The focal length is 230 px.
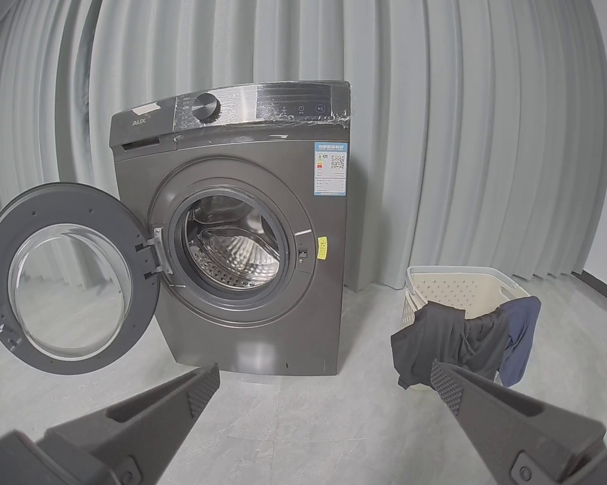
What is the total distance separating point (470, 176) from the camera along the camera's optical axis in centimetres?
96.0

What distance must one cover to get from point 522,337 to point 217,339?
889 mm

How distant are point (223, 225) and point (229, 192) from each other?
35.5 cm

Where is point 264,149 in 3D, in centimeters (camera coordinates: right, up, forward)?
(-8.0, 19.1, 44.5)

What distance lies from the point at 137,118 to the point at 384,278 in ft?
4.087

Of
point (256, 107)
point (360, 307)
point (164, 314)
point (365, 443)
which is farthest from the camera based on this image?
point (360, 307)

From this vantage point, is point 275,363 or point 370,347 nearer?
point 275,363

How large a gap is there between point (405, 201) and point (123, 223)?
107.5 cm

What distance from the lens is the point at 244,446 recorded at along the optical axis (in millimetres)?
465

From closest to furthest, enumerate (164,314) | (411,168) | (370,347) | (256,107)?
(256,107), (164,314), (370,347), (411,168)

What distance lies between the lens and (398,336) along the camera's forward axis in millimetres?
533

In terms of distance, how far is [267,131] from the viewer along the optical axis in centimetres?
43.0

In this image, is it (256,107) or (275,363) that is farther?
(275,363)

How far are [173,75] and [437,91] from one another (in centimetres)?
126.1

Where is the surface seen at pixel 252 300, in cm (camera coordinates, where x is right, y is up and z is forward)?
(-13.5, -15.2, 58.2)

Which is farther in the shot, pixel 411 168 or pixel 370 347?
pixel 411 168

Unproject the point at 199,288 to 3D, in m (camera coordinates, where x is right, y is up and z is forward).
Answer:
(-0.287, -0.124, 0.588)

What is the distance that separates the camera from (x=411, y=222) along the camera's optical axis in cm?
102.3

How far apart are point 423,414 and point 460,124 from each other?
4.082 feet

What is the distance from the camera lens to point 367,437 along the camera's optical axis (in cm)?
47.8

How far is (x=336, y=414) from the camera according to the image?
557 mm

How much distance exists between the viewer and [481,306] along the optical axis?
682 mm

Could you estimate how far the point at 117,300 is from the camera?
445 mm
